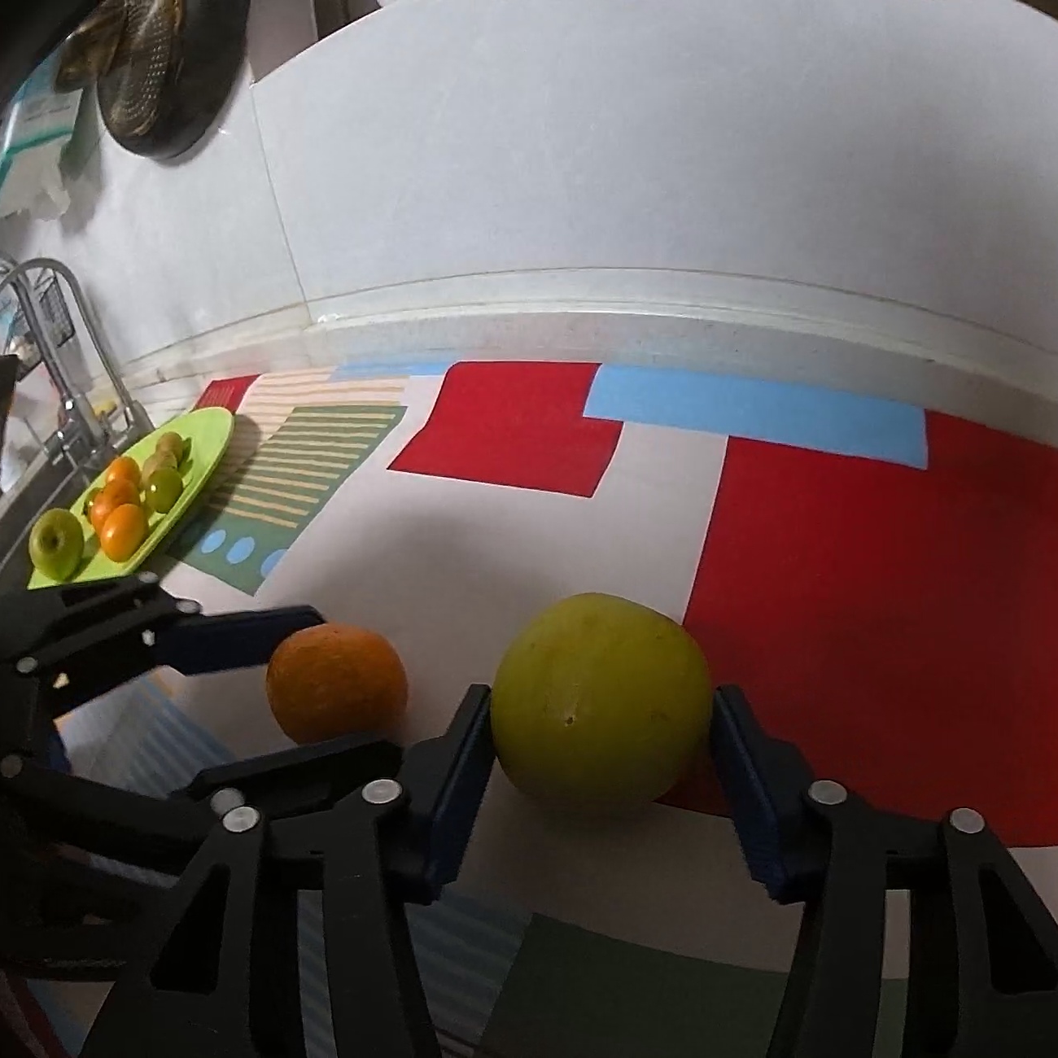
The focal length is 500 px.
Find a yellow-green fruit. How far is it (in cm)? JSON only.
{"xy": [602, 692], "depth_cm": 9.1}
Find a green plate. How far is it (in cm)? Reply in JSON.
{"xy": [209, 427], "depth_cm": 26.2}
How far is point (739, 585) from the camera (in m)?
0.158
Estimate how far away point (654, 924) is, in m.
0.094
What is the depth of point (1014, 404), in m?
0.171
